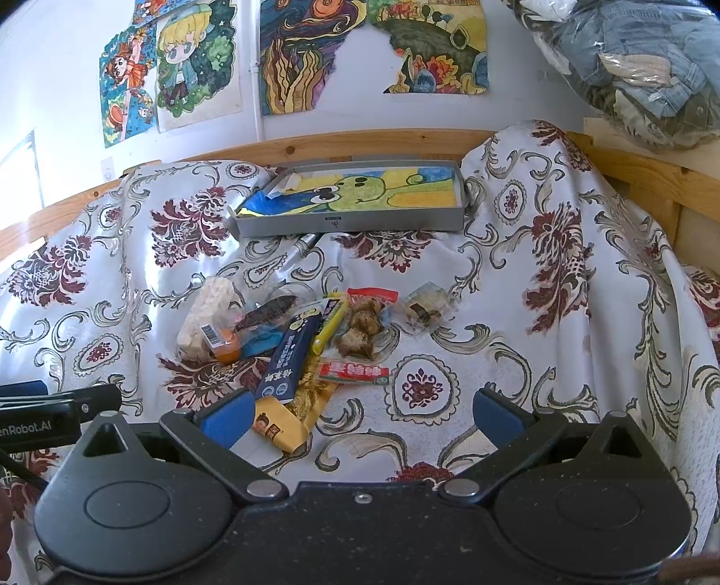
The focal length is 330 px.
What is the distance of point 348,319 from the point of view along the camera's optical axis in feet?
1.16

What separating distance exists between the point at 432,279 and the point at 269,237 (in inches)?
10.74

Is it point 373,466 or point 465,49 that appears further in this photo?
point 465,49

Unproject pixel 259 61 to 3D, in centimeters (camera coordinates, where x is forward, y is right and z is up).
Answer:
(59.5, -24.2, 57.8)

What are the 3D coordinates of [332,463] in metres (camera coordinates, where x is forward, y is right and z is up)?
(0.223, -0.022, -0.109)

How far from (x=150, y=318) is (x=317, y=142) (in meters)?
0.49

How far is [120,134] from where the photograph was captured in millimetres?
686

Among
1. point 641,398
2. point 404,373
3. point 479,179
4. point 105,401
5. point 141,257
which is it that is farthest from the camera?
point 479,179

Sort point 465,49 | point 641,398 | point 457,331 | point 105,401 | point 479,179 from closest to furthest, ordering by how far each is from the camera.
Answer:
point 105,401 → point 641,398 → point 457,331 → point 479,179 → point 465,49

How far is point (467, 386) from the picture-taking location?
0.26 meters

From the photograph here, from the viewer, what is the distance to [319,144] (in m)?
0.64

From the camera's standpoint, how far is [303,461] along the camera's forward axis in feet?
0.74

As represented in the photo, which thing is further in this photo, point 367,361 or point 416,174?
point 416,174

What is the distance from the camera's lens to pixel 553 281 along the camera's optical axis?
11.28 inches

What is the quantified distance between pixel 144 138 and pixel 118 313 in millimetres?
637

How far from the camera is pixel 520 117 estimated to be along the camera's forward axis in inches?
24.12

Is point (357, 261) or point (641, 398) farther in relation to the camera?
point (357, 261)

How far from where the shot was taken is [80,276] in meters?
0.38

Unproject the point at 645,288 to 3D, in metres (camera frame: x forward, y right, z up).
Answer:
(0.201, 0.227, 0.018)

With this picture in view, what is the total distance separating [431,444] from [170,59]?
3.279 ft

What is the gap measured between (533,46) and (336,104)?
0.49 metres

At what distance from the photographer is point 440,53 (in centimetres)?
56.4

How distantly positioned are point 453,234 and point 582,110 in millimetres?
566
